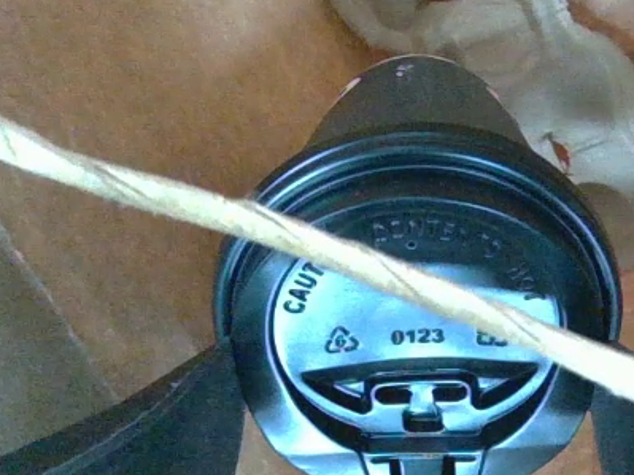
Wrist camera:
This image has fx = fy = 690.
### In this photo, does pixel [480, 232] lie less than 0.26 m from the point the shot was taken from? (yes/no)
Yes

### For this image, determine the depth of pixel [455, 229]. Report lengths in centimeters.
The depth of pixel [455, 229] is 12.3 cm.

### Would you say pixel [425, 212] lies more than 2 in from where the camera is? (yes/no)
Yes

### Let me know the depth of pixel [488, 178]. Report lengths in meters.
From the viewpoint of this photo, pixel [488, 178] is 0.123 m away.

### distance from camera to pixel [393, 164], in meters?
Pixel [393, 164] sits 0.126 m from the camera.

